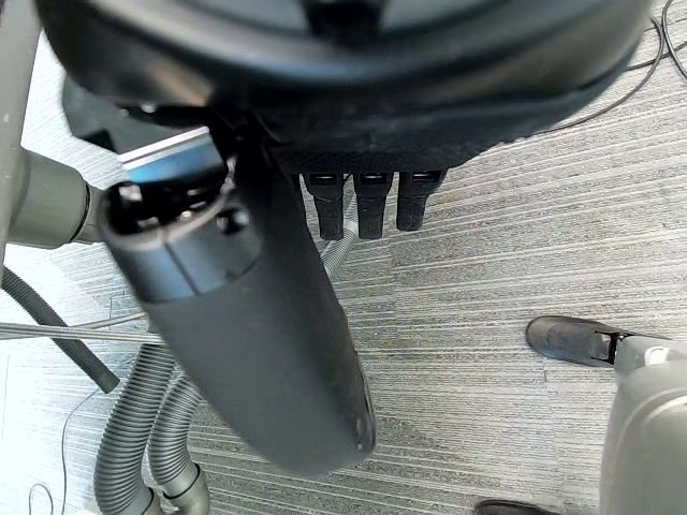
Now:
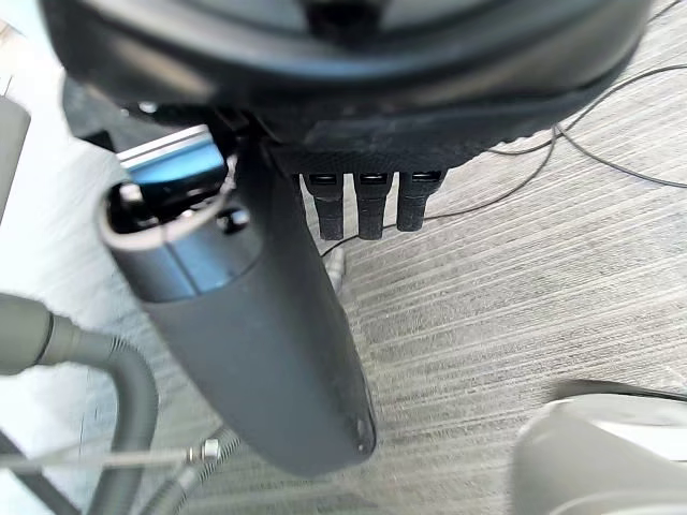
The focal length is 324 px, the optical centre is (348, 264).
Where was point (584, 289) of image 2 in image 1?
[639, 239]
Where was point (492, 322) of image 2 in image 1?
[528, 260]
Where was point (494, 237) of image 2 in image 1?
[556, 169]
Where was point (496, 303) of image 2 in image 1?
[539, 241]
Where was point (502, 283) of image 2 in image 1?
[551, 221]
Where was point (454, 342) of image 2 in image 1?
[483, 275]
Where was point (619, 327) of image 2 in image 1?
[664, 284]
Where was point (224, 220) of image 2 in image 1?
on the gripper
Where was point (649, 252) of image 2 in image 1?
out of view
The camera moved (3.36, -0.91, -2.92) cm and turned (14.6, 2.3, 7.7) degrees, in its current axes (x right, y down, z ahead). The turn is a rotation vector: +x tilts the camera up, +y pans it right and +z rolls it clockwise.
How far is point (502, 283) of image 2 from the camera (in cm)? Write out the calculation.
In image 1: (551, 221)
Lens distortion: small
Corrected for the turn = (551, 221) rotated by (-14.6, -2.3, -7.7) degrees = (529, 279)
Parallax in x = 529 - 502 = 27 px
Pixels from centre = 529 - 348 = 181 px
Depth = (focal length * move right - pixels from centre * move ahead) / parallax = (324 * 3.36 - 181 * (-2.92)) / 27 = (1088.64 - (-528.52)) / 27 = 1617.16 / 27 = 59.9 cm
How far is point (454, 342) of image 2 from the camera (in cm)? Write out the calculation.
In image 1: (483, 275)
Lens distortion: small
Corrected for the turn = (483, 275) rotated by (-14.6, -2.3, -7.7) degrees = (478, 341)
Parallax in x = 478 - 454 = 24 px
Pixels from centre = 478 - 348 = 130 px
Depth = (focal length * move right - pixels from centre * move ahead) / parallax = (324 * 3.36 - 130 * (-2.92)) / 24 = (1088.64 - (-379.6)) / 24 = 1468.24 / 24 = 61.2 cm
